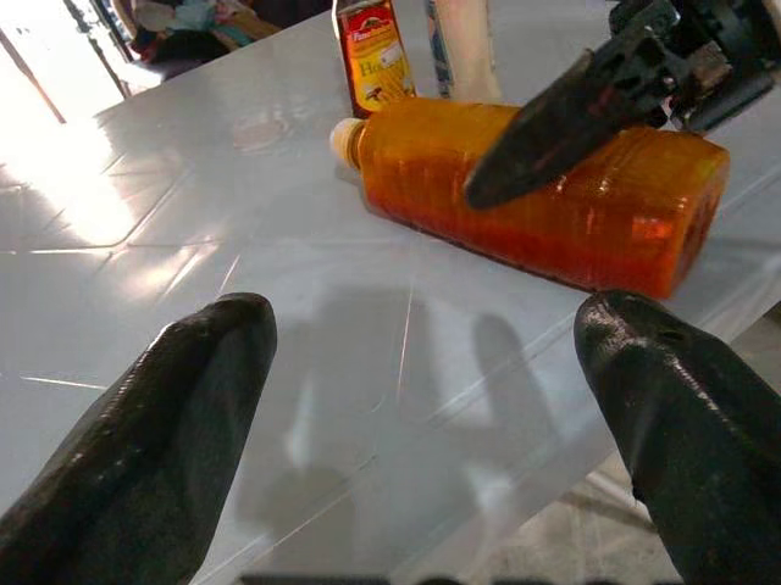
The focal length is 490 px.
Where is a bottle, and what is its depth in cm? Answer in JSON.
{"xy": [378, 70], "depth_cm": 36.9}
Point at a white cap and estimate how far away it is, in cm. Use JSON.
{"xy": [345, 131], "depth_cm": 30.7}
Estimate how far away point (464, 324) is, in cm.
21.3
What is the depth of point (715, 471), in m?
0.06
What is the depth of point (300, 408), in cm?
20.1
